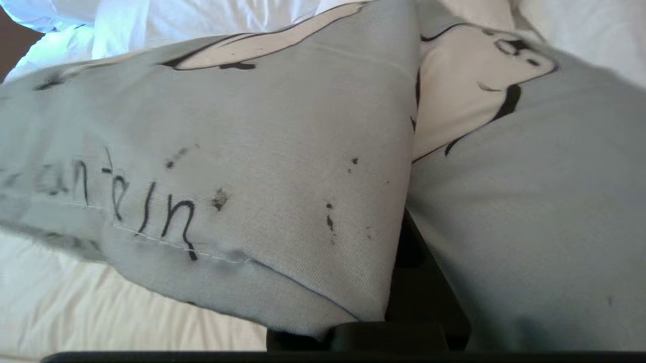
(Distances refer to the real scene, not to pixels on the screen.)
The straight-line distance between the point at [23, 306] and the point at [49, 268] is 72 mm.
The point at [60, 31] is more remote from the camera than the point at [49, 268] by 445 mm.
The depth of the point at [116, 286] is 578 mm.
